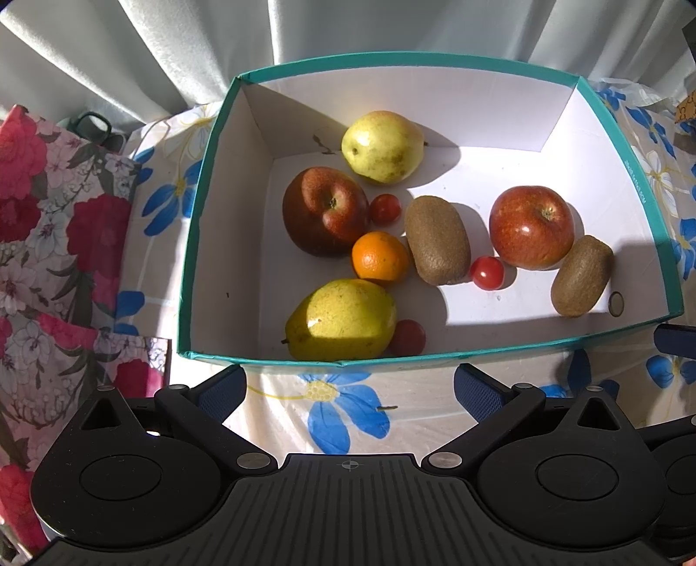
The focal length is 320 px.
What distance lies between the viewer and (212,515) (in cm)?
4.4

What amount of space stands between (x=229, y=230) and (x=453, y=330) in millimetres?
175

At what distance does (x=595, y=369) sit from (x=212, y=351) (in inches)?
11.44

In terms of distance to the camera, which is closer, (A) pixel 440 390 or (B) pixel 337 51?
(A) pixel 440 390

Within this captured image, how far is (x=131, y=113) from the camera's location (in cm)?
30.9

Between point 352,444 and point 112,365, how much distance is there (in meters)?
0.24

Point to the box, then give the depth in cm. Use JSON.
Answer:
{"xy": [205, 218], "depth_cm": 17.1}

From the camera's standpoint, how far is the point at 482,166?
275 mm

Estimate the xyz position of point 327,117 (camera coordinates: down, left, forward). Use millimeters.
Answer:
(-145, 17, 251)

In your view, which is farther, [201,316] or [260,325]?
[260,325]

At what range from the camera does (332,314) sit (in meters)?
0.18

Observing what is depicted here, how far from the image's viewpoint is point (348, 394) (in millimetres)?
229

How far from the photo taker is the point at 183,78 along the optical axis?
28.6cm

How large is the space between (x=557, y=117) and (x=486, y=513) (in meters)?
0.32

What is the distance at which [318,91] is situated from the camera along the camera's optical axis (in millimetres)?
221

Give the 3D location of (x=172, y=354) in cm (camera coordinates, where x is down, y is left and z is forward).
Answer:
(5.8, 15.2, 24.9)

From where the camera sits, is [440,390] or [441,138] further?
[441,138]

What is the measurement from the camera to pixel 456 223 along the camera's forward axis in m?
0.22
